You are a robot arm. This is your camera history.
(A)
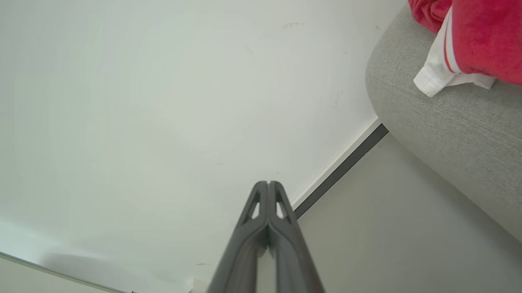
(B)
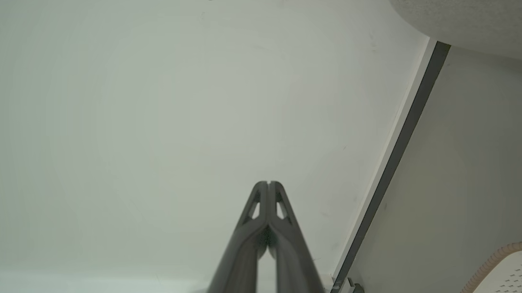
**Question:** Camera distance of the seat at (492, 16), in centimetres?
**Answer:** Roughly 19.5 centimetres.

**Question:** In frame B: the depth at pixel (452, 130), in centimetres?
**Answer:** That's 55.7 centimetres.

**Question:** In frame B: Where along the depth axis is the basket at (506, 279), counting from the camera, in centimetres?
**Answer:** About 30.0 centimetres.

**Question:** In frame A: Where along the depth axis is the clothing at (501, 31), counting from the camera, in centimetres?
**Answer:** Depth: 15.2 centimetres.

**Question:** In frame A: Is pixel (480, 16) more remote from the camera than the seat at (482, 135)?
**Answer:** no

